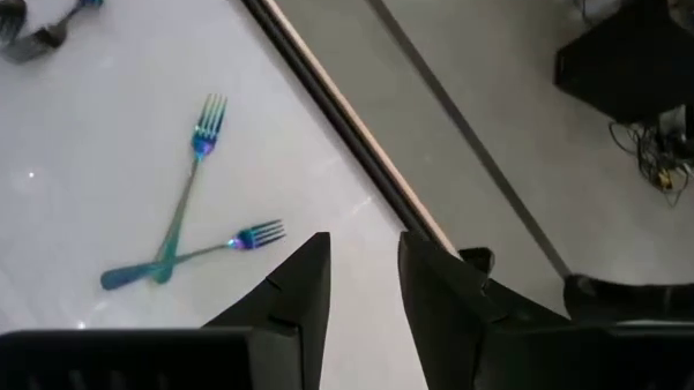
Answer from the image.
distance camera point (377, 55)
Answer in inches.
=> around 65.2 inches
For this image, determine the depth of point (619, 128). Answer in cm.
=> around 224.0 centimeters
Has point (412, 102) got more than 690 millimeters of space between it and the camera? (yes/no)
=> yes
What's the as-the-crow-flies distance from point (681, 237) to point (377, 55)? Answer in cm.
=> around 205.2 centimeters
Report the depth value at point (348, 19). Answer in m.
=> around 1.647 meters
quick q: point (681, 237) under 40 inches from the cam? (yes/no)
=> no
